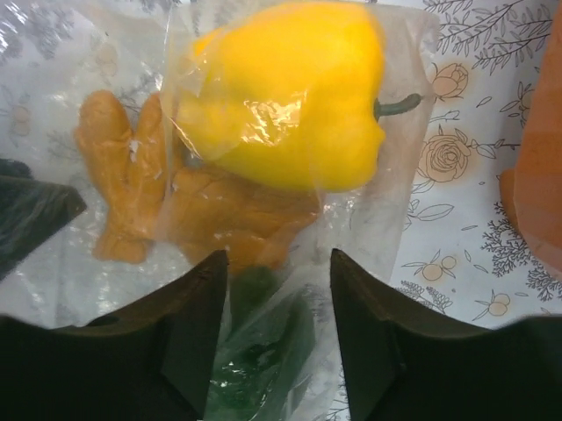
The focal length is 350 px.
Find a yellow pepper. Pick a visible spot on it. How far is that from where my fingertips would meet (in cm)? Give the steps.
Where the fingertips would meet: pixel (278, 258), depth ~ 14.9 cm
Yellow pepper: pixel (276, 110), depth ~ 11.8 cm
Ahead = object depth - fingertip depth = 11.8 - 14.9 = -3.1 cm
Right of the fingertips ~ 0.0 cm
Down from the fingertips ~ -5.5 cm
Distance = sqrt(ahead**2 + right**2 + down**2) = sqrt((-3.1)**2 + 0.0**2 + (-5.5)**2) = 6.3 cm
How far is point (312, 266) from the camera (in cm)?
20.4
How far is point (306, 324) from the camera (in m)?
0.198
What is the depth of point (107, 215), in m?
0.186
